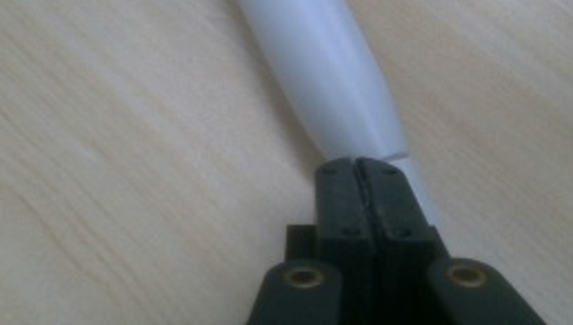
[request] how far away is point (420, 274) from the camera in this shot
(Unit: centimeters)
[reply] 7.2 centimeters.
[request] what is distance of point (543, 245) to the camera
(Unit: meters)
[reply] 0.122 meters.
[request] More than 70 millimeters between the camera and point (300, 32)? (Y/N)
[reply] Y.
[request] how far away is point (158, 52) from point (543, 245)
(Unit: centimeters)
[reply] 11.6 centimeters.
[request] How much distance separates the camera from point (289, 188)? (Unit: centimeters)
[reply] 12.5 centimeters.
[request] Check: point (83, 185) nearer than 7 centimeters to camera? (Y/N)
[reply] N.
